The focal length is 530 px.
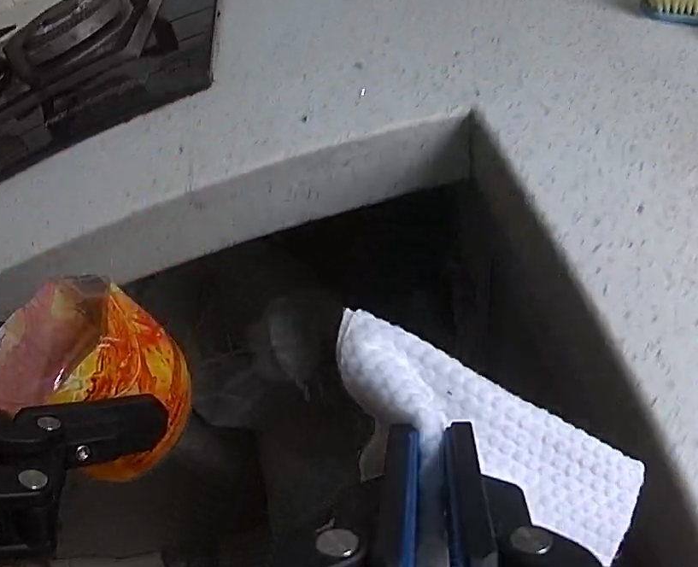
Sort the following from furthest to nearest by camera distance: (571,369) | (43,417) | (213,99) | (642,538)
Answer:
(213,99)
(571,369)
(642,538)
(43,417)

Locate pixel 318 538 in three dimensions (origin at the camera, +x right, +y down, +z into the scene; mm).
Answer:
(-6, 41, 78)

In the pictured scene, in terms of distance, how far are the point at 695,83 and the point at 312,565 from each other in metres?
0.309

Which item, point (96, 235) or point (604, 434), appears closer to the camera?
point (604, 434)

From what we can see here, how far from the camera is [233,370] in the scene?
505 mm

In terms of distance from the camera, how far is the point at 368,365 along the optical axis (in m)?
0.135

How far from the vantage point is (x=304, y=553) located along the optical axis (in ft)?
0.242

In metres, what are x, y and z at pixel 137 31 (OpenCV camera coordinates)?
(-0.196, -0.224, 0.399)

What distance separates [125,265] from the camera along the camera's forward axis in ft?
0.920

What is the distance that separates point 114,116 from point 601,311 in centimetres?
31.6

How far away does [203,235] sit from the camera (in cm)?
27.6

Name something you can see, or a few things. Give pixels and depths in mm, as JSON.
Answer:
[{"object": "white paper towel", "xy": [536, 466], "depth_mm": 115}, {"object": "white counter", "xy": [425, 65], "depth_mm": 280}, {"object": "gas hob", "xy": [84, 48], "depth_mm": 400}]

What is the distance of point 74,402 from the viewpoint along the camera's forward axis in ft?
0.449

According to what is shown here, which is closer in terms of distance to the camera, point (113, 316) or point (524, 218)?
point (113, 316)

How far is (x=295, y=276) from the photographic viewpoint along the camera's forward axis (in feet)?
1.605

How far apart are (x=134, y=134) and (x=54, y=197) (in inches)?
2.53

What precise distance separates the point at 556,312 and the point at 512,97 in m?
0.120

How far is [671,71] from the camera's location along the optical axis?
9.68 inches
